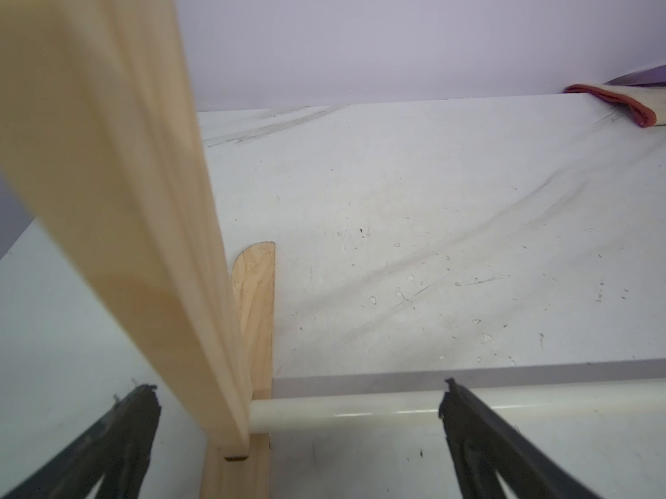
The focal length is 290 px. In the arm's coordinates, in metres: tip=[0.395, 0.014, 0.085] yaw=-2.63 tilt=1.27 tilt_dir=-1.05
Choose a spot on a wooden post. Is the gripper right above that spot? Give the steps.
Wooden post: at (60, 71)
Spot straight below the gripper: (311, 452)
Error right in the image ≈ -0.020 m
Error up in the image ≈ -0.001 m
Image right, in the arm's axes = (cos(yaw), sin(yaw)) = (cos(-2.63), sin(-2.63)) = (-0.872, -0.490)
Image up, in the arm's axes = (-sin(yaw), cos(yaw)) = (0.490, -0.872)
Move = error right · image right + error up · image up = -0.020 · (-0.872, -0.490) + (-0.001) · (0.490, -0.872) = (0.017, 0.011) m
Target = tip + move = (0.395, 0.014) + (0.017, 0.011) = (0.412, 0.025) m
Length of the move = √(0.017² + 0.011²) = 0.02025 m
Lined up (within 0.02 m)? 0.02025 ≥ 0.02, so no
